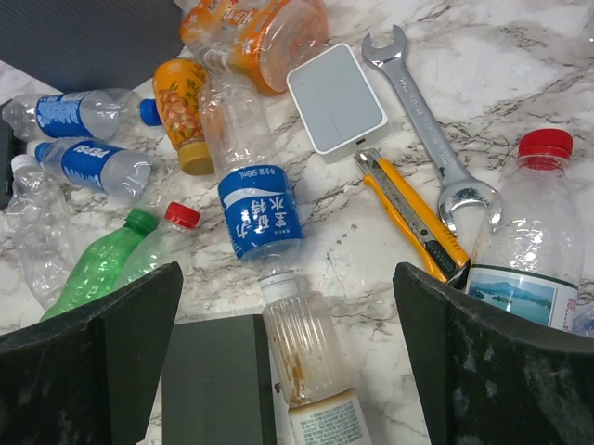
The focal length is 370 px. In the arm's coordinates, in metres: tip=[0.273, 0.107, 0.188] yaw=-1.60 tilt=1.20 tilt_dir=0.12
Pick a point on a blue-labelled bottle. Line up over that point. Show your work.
Blue-labelled bottle: pixel (256, 197)
Where the gripper would land: (369, 306)
Offset right in the image: about -0.075 m
Offset up in the image: about 0.086 m
Image right, in the arm's axes = (cos(yaw), sin(yaw)) = (cos(-1.60), sin(-1.60)) = (-0.029, -1.000)
Image up, in the arm's axes = (-sin(yaw), cos(yaw)) = (1.000, -0.029)
Move = offset right * image right + offset up * image up = -0.075 * (-0.029, -1.000) + 0.086 * (1.000, -0.029) = (0.088, 0.073) m
Goal = tip + move = (0.273, 0.107) + (0.088, 0.073) = (0.361, 0.180) m
Distance to move = sqrt(0.088^2 + 0.073^2) = 0.114 m
Lined up already (within 0.02 m)? 0.114 >= 0.02, so no
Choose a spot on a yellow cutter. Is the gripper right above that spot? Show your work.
Yellow cutter: pixel (446, 260)
Where the gripper would land: (369, 306)
Offset right in the image: about 0.065 m
Offset up in the image: about 0.029 m
Image right, in the arm's axes = (cos(yaw), sin(yaw)) = (cos(-1.60), sin(-1.60)) = (-0.029, -1.000)
Image up, in the arm's axes = (-sin(yaw), cos(yaw)) = (1.000, -0.029)
Move = offset right * image right + offset up * image up = 0.065 * (-0.029, -1.000) + 0.029 * (1.000, -0.029) = (0.027, -0.066) m
Goal = tip + move = (0.273, 0.107) + (0.027, -0.066) = (0.300, 0.041) m
Distance to move = sqrt(0.027^2 + (-0.066)^2) = 0.071 m
Lined up (within 0.02 m)? 0.071 >= 0.02, so no
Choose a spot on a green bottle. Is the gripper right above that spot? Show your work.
Green bottle: pixel (91, 280)
Where the gripper would land: (369, 306)
Offset right in the image: about -0.258 m
Offset up in the image: about 0.029 m
Image right, in the arm's axes = (cos(yaw), sin(yaw)) = (cos(-1.60), sin(-1.60)) = (-0.029, -1.000)
Image up, in the arm's axes = (-sin(yaw), cos(yaw)) = (1.000, -0.029)
Move = offset right * image right + offset up * image up = -0.258 * (-0.029, -1.000) + 0.029 * (1.000, -0.029) = (0.036, 0.257) m
Goal = tip + move = (0.273, 0.107) + (0.036, 0.257) = (0.309, 0.364) m
Distance to move = sqrt(0.036^2 + 0.257^2) = 0.260 m
Lined up (within 0.02 m)? 0.260 >= 0.02, so no
